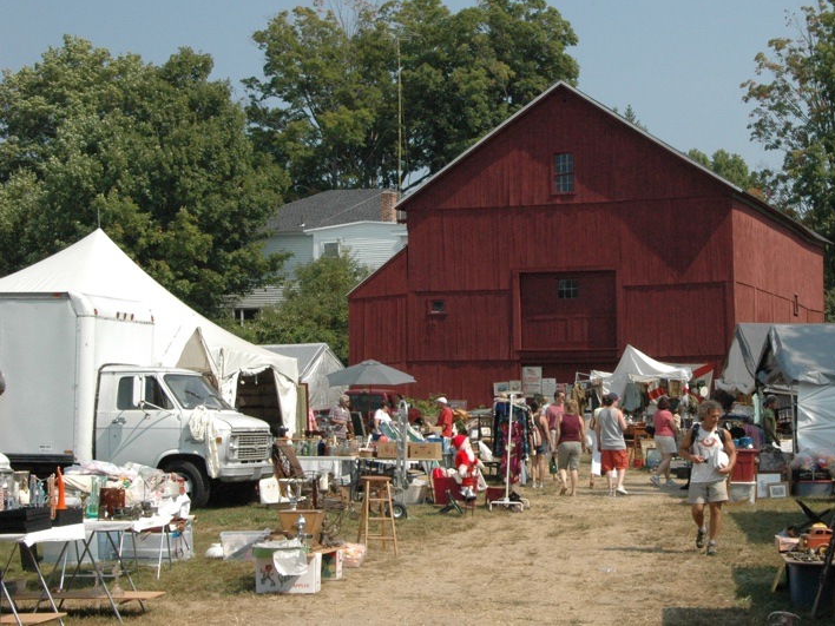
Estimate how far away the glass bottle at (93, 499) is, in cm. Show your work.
Edges: (93, 475), (91, 518)
Actual span: about 39.0 cm
Span in pixels = sqrt((93 - 91)^2 + (518 - 475)^2) = 43 px
Focal length: about 1260 px
Distance from the camera = focal length * actual span / span in pixels = 1260 * 39.0 / 43 = 1142.8 cm
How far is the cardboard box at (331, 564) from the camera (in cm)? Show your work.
Edges: (331, 548), (331, 580)
Actual span: about 31.4 cm
Span in pixels = 580 - 548 = 32 px
Distance from the camera = focal length * actual span / span in pixels = 1260 * 31.4 / 32 = 1236.4 cm
